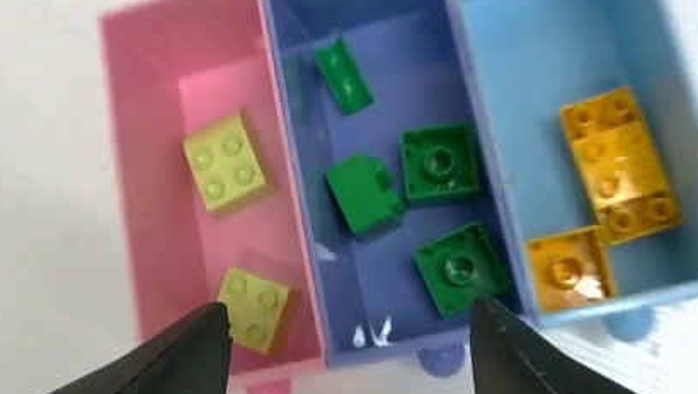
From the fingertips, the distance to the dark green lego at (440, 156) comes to 0.162 m.
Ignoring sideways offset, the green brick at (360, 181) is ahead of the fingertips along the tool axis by 0.120 m.
